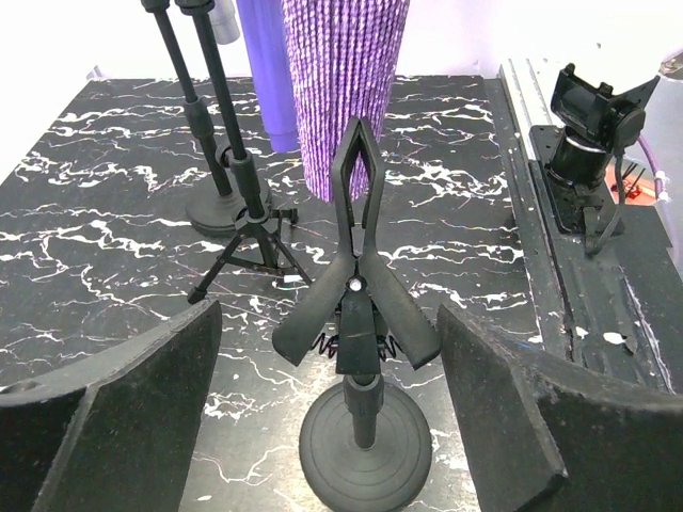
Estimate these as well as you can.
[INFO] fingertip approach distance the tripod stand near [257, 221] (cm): 18.9
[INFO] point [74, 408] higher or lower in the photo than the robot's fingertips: lower
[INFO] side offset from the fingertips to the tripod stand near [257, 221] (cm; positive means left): +6.8
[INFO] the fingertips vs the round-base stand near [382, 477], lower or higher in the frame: higher
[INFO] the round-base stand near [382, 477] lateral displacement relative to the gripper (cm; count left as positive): -4.1
